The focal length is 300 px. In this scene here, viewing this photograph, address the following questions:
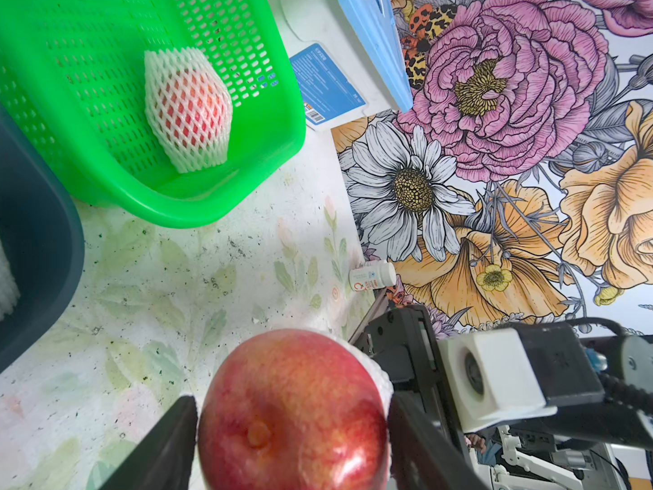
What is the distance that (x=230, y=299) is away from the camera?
0.313 m

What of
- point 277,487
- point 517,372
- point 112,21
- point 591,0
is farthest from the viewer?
point 591,0

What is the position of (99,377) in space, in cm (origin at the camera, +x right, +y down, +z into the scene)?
(-15.3, 8.4, 19.1)

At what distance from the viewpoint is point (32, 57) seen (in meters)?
0.113

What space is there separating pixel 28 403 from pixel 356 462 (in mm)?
196

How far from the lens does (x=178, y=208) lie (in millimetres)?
162

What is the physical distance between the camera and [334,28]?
0.345m

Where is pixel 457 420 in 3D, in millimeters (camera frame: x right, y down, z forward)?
(78, 100, 195)

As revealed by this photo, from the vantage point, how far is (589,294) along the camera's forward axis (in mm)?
653

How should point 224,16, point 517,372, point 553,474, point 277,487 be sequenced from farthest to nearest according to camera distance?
point 553,474
point 224,16
point 517,372
point 277,487

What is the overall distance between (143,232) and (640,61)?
794 mm

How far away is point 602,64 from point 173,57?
0.706 metres

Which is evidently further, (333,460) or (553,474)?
(553,474)

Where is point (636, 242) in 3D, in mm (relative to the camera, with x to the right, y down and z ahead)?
(556, -5, 610)

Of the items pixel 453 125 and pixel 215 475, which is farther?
pixel 453 125

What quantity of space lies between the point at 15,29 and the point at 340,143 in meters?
0.702

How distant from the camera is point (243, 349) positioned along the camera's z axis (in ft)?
0.303

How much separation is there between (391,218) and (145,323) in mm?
627

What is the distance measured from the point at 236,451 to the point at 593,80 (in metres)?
0.775

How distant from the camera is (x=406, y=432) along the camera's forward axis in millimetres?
84

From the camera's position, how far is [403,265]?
30.63 inches

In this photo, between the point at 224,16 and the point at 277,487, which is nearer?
the point at 277,487

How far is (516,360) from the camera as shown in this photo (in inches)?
5.51
